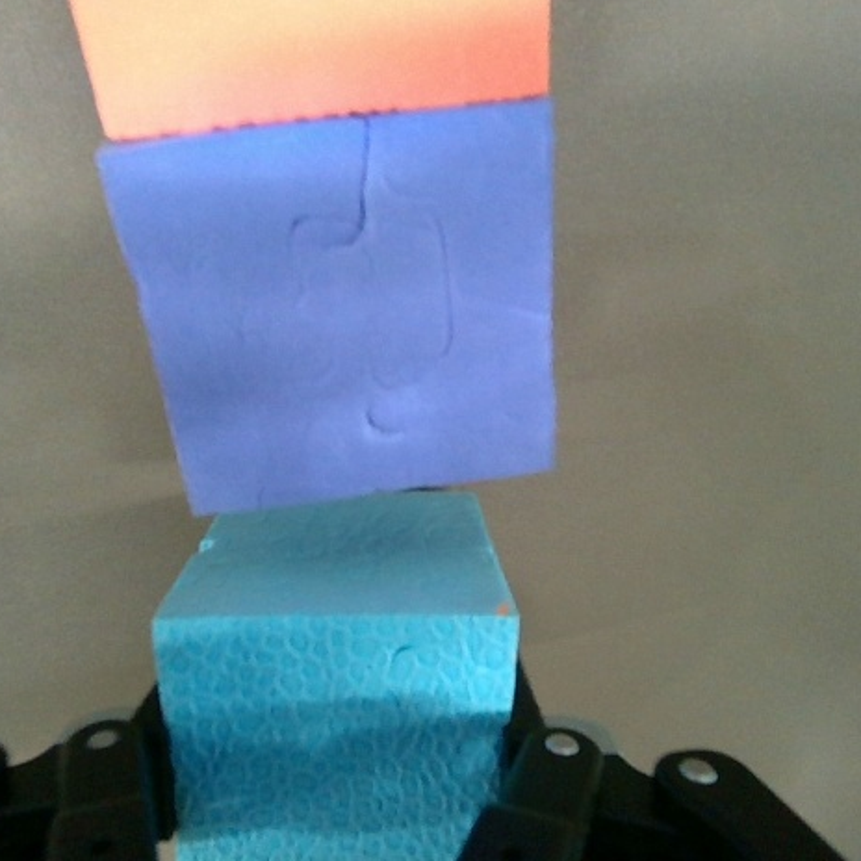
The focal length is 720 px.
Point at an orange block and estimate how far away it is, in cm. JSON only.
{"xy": [307, 47], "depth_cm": 9.0}
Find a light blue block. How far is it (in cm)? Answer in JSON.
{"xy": [334, 676], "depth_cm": 11.4}
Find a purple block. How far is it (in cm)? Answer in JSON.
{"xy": [353, 305], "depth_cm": 10.5}
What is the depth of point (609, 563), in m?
0.208
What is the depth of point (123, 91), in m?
0.090
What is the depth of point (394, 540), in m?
0.140
